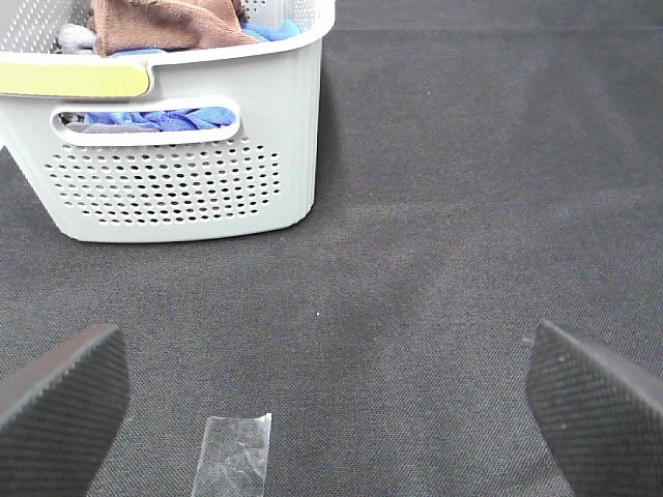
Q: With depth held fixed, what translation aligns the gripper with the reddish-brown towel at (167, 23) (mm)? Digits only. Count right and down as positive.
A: -137, -78
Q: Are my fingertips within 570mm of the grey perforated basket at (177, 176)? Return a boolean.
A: True
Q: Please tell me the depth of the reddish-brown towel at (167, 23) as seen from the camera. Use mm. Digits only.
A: 454
